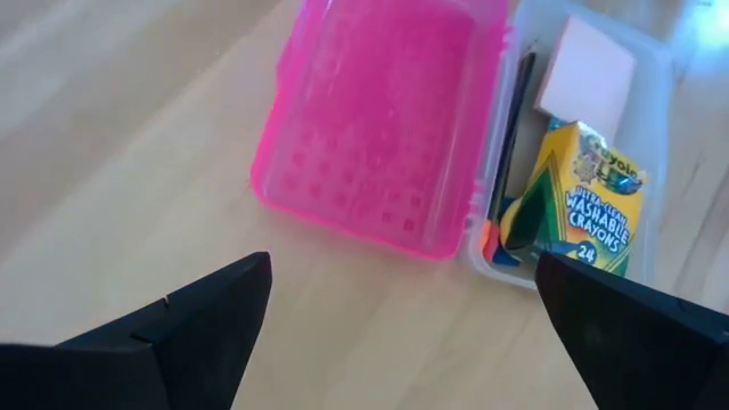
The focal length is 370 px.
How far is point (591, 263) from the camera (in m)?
0.226
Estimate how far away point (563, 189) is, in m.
0.231
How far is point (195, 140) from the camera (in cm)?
23.7
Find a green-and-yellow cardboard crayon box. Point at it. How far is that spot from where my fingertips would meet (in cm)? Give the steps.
Where the fingertips would meet: at (402, 273), depth ≈ 11.0 cm
Green-and-yellow cardboard crayon box: at (573, 216), depth ≈ 22.9 cm
Ahead = object depth - fingertip depth = 22.9 - 11.0 = 11.9 cm
Right of the fingertips ≈ 11.8 cm
Down from the fingertips ≈ -1.4 cm
Total distance = √(ahead² + right² + down²) = √(11.9² + 11.8² + (-1.4)²) = 16.8 cm
